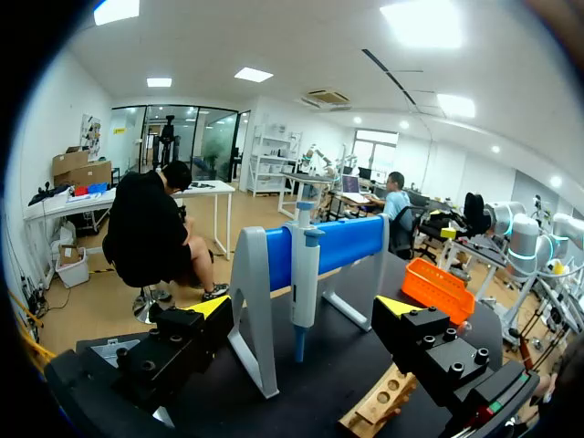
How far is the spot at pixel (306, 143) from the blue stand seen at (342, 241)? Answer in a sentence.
My estimate is 17.7 ft.
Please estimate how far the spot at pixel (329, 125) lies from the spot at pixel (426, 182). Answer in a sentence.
I get 10.9 ft.
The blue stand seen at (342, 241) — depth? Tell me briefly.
About 0.9 ft.
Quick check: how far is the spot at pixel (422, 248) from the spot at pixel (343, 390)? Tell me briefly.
Just about 10.6 ft.
